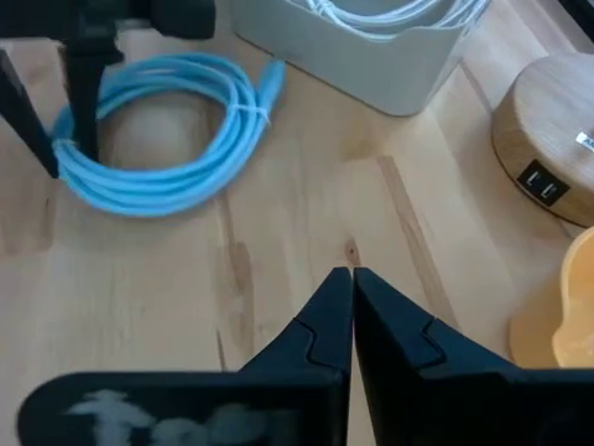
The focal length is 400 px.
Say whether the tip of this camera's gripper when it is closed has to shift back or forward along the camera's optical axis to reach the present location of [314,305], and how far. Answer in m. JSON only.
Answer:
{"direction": "back", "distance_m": 0.027}

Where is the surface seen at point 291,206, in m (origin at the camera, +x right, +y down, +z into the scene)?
(-0.003, -0.011, 0.256)

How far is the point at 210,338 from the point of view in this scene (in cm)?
21.5

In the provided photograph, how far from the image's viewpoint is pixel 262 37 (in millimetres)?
313

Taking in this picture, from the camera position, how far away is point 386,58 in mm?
253

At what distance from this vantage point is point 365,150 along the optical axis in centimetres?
28.0

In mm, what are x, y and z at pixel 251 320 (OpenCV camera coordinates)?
(-24, 53, 220)

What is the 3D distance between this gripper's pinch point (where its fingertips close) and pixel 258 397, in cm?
7.8

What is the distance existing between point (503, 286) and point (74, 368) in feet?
0.780

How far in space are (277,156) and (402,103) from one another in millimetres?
98

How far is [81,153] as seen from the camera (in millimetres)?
244

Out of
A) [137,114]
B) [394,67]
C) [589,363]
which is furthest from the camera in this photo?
[137,114]

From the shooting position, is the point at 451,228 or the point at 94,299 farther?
the point at 451,228

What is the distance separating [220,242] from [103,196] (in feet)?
0.237

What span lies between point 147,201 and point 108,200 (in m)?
0.024

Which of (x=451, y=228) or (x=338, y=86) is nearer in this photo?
(x=451, y=228)

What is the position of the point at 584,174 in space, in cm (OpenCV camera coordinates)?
(17.7, -3.0, 23.4)

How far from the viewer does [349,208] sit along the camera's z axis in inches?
10.10

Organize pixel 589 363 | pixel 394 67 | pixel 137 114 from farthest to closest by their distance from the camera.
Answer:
pixel 137 114 > pixel 394 67 > pixel 589 363

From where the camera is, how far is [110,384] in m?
0.034

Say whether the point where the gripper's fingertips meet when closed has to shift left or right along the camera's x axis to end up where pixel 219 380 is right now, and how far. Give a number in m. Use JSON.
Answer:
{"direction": "left", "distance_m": 0.024}

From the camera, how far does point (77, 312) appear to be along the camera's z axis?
22.1cm

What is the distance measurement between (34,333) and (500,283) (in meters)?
0.259

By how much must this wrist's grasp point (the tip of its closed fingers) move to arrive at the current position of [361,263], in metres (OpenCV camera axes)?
(0.021, 0.005, 0.130)

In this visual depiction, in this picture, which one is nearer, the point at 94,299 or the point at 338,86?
the point at 94,299

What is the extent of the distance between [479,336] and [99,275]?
0.706ft

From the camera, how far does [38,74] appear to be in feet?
1.011
